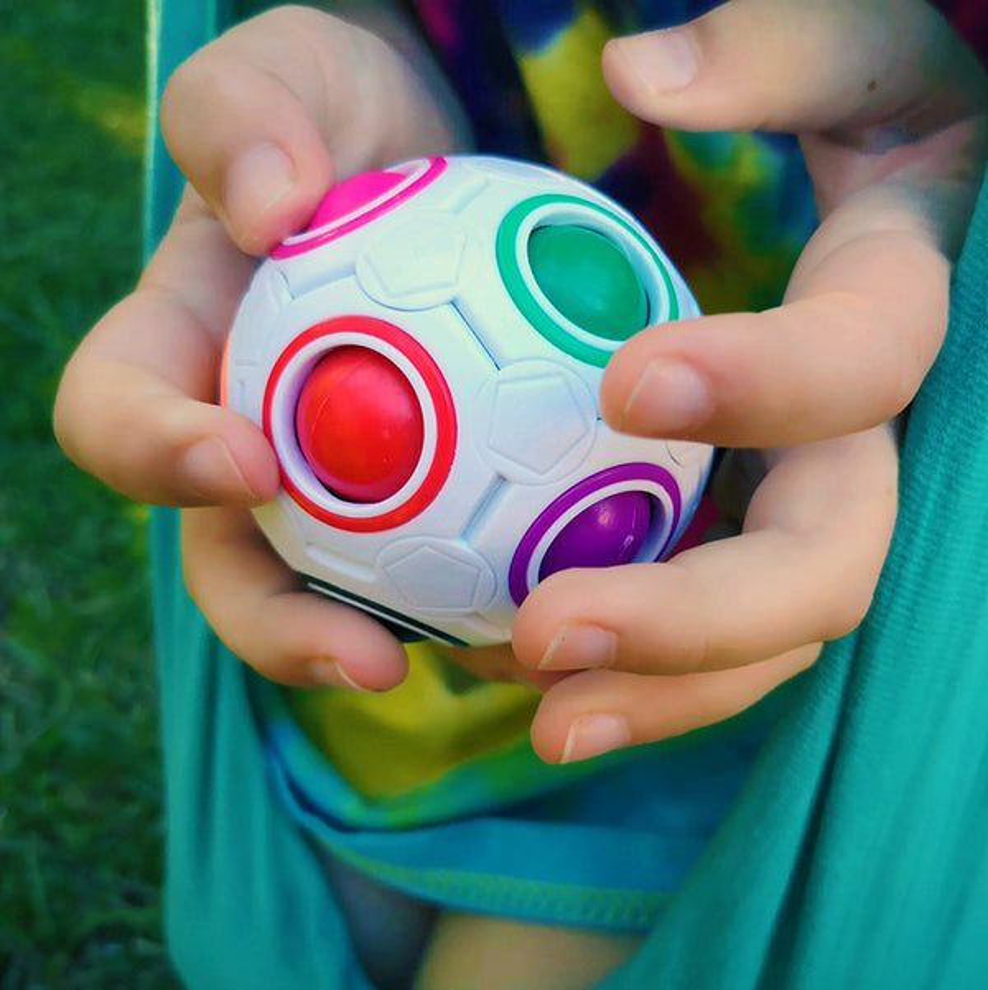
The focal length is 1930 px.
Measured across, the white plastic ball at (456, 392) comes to 2.6 in.
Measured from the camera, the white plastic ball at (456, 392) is 10.1 in away.
